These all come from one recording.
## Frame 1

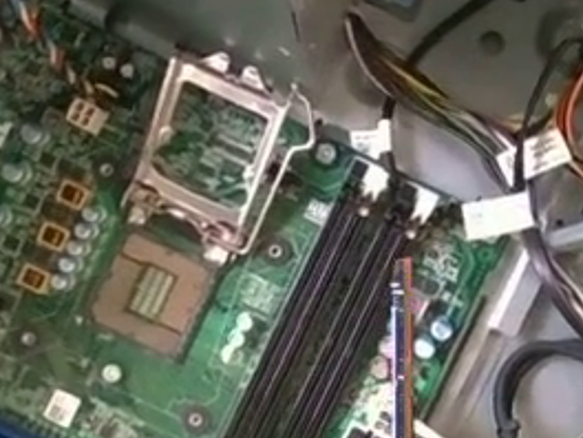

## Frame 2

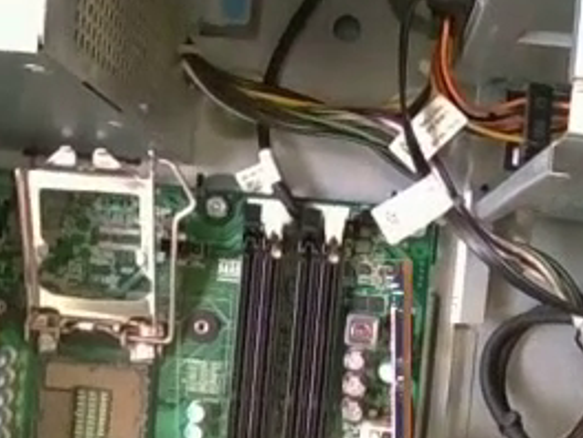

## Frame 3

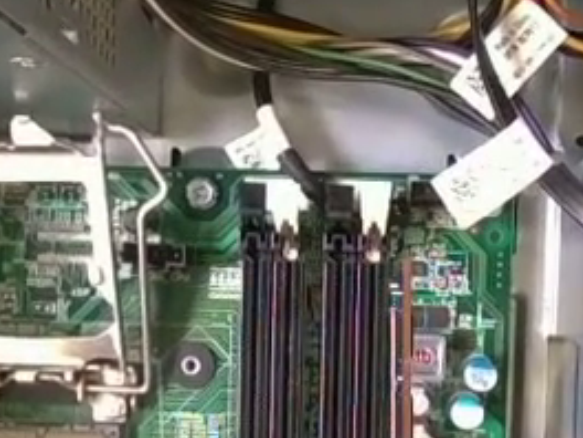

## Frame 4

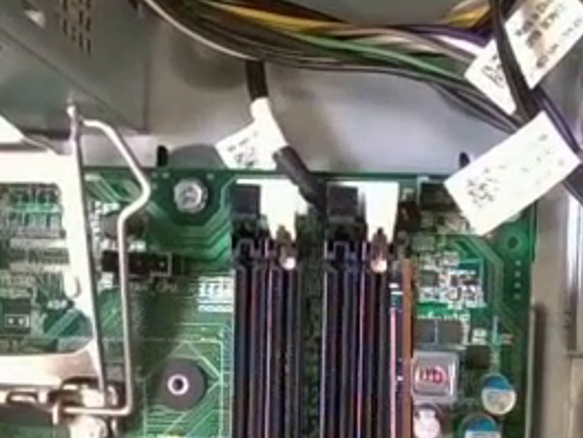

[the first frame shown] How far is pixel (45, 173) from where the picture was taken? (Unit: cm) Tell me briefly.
The depth at pixel (45, 173) is 36.2cm.
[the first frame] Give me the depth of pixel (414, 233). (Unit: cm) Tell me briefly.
Pixel (414, 233) is at a depth of 34.2cm.
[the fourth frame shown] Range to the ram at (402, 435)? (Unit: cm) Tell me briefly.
Measured from the camera, the ram at (402, 435) is 19.0cm away.
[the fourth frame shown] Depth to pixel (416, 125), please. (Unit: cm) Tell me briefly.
The z-distance from the camera to pixel (416, 125) is 21.1cm.
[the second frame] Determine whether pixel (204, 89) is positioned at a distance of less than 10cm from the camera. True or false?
false
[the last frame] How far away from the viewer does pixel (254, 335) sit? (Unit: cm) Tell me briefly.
The depth at pixel (254, 335) is 19.7cm.
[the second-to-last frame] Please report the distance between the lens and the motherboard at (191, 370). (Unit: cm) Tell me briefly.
The camera is separated from the motherboard at (191, 370) by 22.1cm.
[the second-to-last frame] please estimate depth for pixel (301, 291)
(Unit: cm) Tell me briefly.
The distance from the camera to pixel (301, 291) is 21.6cm.
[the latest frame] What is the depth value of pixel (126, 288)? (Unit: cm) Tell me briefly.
Pixel (126, 288) sits 19.1cm from the camera.
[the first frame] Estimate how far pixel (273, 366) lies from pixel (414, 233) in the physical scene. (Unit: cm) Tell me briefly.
Pixel (414, 233) and pixel (273, 366) sit about 7.6cm from each other.
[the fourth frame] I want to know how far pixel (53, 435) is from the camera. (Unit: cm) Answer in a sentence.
From where the picture was taken, pixel (53, 435) is about 20.1cm away.
